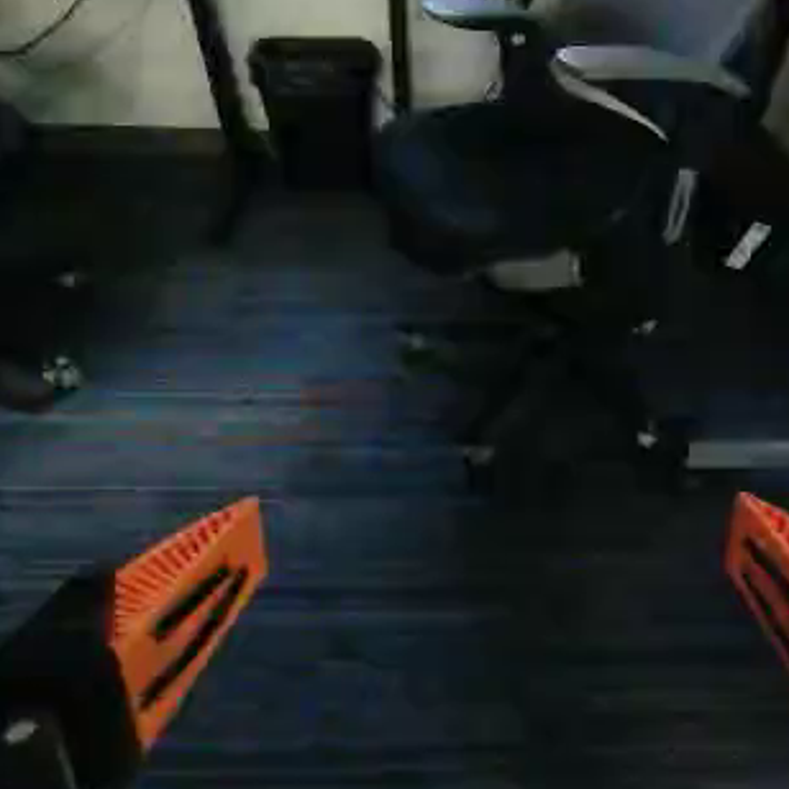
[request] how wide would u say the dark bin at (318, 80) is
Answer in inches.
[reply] About 12.4 in
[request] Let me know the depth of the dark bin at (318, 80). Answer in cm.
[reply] About 181.0 cm
